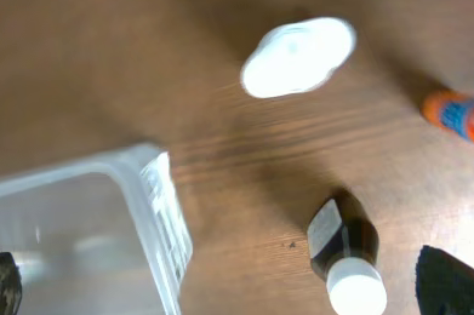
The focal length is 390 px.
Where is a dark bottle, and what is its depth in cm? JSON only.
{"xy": [342, 230], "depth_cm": 25.7}
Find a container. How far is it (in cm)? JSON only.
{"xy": [83, 216], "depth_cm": 37.1}
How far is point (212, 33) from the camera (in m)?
0.315
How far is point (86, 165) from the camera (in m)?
0.361
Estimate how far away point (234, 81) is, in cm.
31.9
